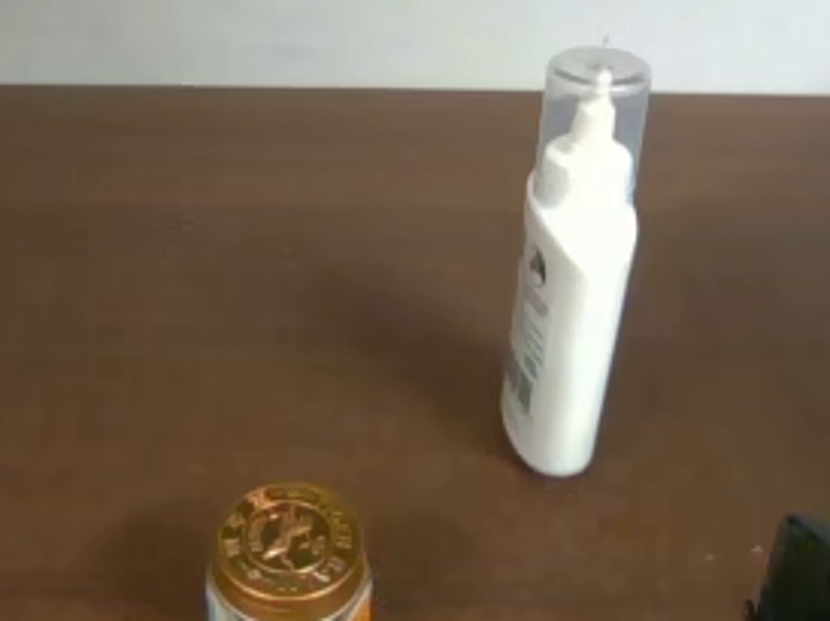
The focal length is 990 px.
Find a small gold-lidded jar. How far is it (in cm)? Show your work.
Location: (286, 589)
Edges: (207, 595), (371, 595)
Size in the image = 371 - 207 = 164 px
Real size ≈ 4.3 cm
Distance = focal length * real size / size in the image = 990 * 4.3 / 164 = 26.0 cm
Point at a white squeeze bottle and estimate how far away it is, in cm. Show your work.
Location: (583, 234)
Edges: (521, 266), (626, 278)
Size in the image = sqrt((626 - 521)^2 + (278 - 266)^2) = 106 px
Real size ≈ 3.2 cm
Distance = focal length * real size / size in the image = 990 * 3.2 / 106 = 29.9 cm
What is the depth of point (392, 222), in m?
0.493
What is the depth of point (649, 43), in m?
0.611
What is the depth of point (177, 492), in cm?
33.8
